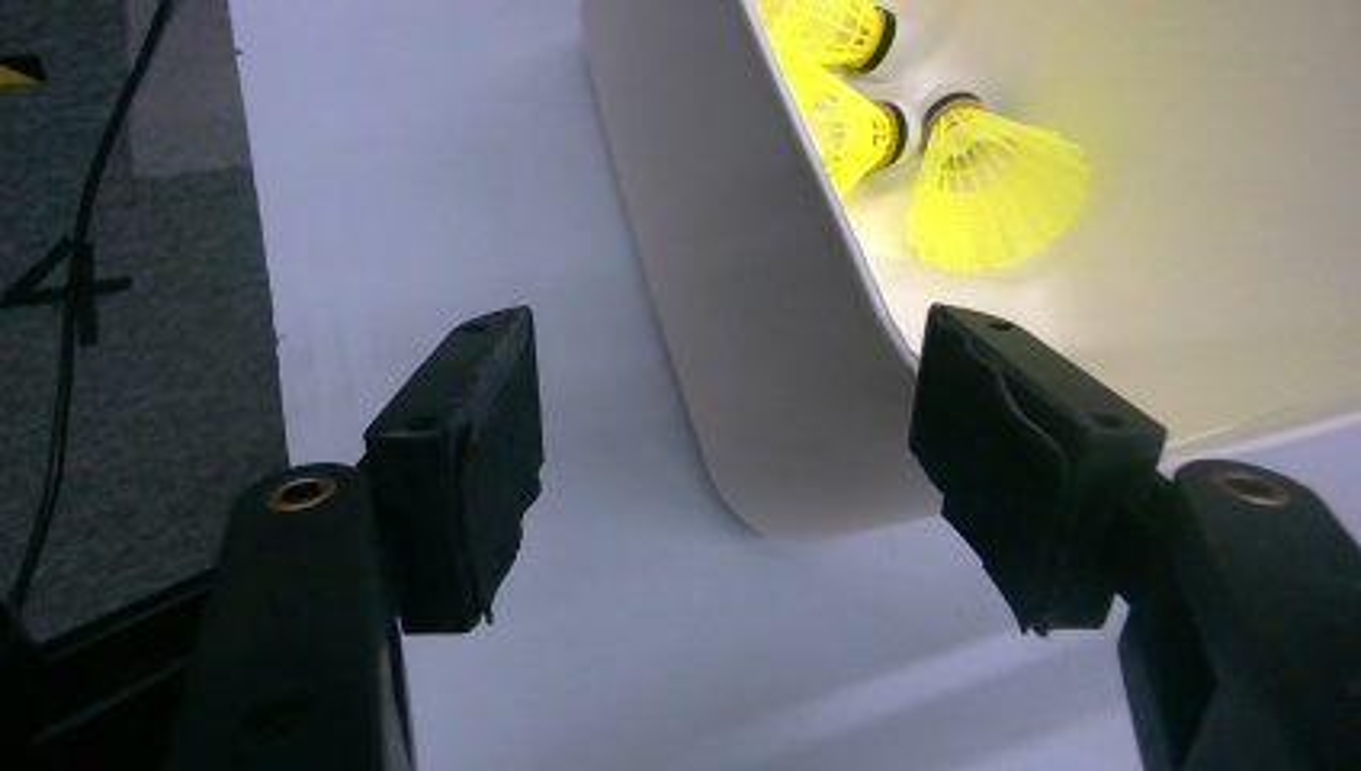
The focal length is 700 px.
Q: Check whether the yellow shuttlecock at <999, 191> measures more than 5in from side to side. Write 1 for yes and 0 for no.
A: 0
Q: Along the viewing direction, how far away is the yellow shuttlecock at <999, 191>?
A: Approximately 27.2cm
